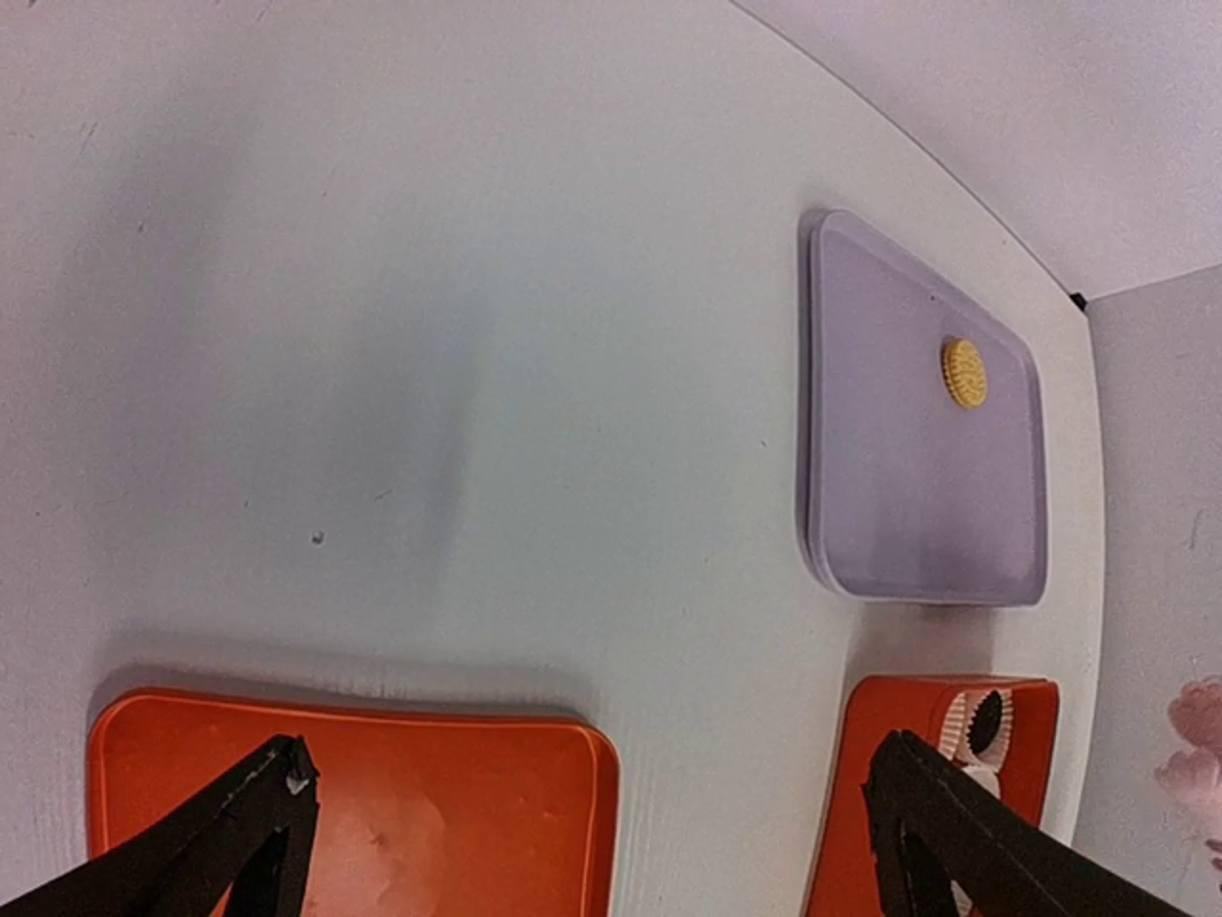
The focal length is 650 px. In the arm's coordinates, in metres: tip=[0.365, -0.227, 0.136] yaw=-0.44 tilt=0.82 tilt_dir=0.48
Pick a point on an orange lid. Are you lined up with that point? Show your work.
Orange lid: pixel (451, 816)
Spot straight below the gripper: (378, 665)
Error right in the picture ≈ 0.024 m
Error up in the picture ≈ -0.057 m
Picture right, in the arm's axes = (cos(yaw), sin(yaw)) = (cos(-0.44), sin(-0.44)) = (0.905, -0.426)
Picture up, in the arm's axes = (-sin(yaw), cos(yaw)) = (0.426, 0.905)
Move = error right × picture right + error up × picture up = 0.024 × (0.905, -0.426) + (-0.057) × (0.426, 0.905) = (-0.003, -0.062) m
Target = tip + move = (0.365, -0.227) + (-0.003, -0.062) = (0.362, -0.289) m
Length of the move = √((-0.003)² + (-0.062)²) = 0.062 m
Lined up (within 0.02 m)? 0.062 ≥ 0.02, so no
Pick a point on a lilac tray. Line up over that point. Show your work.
Lilac tray: pixel (927, 488)
Spot straight below the gripper: (378, 665)
Error right in the picture ≈ 0.317 m
Error up in the picture ≈ 0.077 m
Picture right, in the arm's axes = (cos(yaw), sin(yaw)) = (cos(-0.44), sin(-0.44)) = (0.905, -0.426)
Picture up, in the arm's axes = (-sin(yaw), cos(yaw)) = (0.426, 0.905)
Move = error right × picture right + error up × picture up = 0.317 × (0.905, -0.426) + 0.077 × (0.426, 0.905) = (0.320, -0.065) m
Target = tip + move = (0.365, -0.227) + (0.320, -0.065) = (0.685, -0.292) m
Length of the move = √(0.320² + (-0.065)²) = 0.327 m
Already lined up (within 0.02 m)? 0.327 ≥ 0.02, so no
